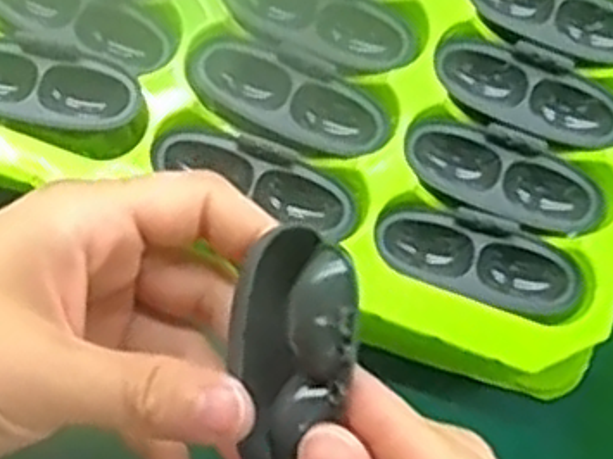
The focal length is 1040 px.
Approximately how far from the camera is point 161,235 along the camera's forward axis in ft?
0.877

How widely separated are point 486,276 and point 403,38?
0.084m

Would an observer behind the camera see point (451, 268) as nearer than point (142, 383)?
No

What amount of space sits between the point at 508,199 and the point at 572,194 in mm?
21

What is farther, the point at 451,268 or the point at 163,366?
the point at 451,268

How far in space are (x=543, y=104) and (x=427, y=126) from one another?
0.135 feet

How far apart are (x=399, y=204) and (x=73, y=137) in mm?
107

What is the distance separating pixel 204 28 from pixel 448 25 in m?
0.081

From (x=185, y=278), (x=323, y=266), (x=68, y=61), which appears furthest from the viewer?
(x=68, y=61)

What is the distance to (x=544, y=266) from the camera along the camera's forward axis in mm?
344

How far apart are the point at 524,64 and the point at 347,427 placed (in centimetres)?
16.6

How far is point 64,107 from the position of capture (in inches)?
12.77

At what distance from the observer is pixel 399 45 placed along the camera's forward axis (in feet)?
1.160

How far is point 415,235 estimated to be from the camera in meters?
0.343

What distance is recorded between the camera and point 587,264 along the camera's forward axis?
33.7cm

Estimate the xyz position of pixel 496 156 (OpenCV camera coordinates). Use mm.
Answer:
(63, -24, 350)

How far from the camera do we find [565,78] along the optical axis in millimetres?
358

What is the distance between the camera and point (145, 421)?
0.802 feet

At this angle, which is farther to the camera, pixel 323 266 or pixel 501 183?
pixel 501 183

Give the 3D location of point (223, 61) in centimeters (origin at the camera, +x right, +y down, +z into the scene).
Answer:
(-2.7, -5.6, 34.4)

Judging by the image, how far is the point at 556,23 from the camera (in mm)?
363

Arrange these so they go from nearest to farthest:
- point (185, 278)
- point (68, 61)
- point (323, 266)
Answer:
point (323, 266) → point (185, 278) → point (68, 61)

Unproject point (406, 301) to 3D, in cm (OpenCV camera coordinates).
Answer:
(3.1, 2.2, 32.6)
